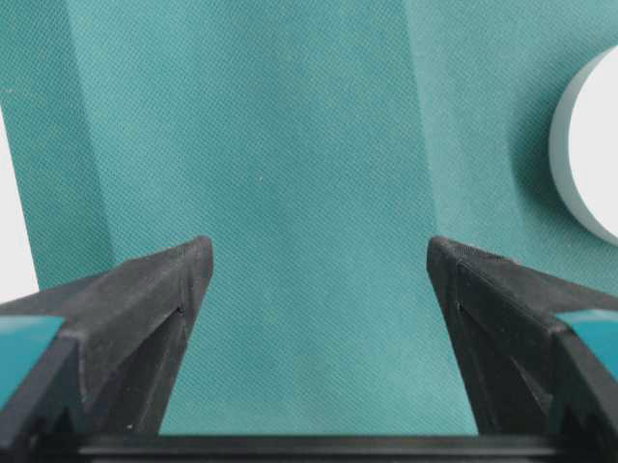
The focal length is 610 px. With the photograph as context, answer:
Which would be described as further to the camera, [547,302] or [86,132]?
[86,132]

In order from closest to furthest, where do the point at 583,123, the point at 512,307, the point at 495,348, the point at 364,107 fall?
1. the point at 512,307
2. the point at 495,348
3. the point at 583,123
4. the point at 364,107

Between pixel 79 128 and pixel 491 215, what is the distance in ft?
0.49

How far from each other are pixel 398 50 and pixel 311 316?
9.8cm

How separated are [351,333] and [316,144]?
68mm

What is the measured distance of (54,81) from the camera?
0.22 m

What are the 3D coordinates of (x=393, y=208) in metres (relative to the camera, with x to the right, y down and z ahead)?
(0.033, -0.007, 0.216)

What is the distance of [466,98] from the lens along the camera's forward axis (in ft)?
0.70

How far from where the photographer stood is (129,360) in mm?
136

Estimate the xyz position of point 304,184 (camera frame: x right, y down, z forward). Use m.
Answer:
(0.002, -0.015, 0.216)

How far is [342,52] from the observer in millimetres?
214

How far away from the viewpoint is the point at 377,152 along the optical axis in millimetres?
215

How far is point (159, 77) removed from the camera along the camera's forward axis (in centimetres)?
21.6

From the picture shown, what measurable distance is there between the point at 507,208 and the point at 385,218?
0.04m

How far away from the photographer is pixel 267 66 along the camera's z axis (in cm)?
21.5

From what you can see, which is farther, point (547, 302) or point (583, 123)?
point (583, 123)

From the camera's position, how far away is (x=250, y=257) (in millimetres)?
218

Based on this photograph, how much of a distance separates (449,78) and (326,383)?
0.12 m

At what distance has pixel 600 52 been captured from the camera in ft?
0.69

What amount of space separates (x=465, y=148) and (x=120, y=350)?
14.6 cm

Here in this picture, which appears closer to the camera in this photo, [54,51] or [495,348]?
[495,348]

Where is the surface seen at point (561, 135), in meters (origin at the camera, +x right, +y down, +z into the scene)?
(0.086, -0.030, 0.201)

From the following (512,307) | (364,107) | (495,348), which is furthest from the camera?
(364,107)
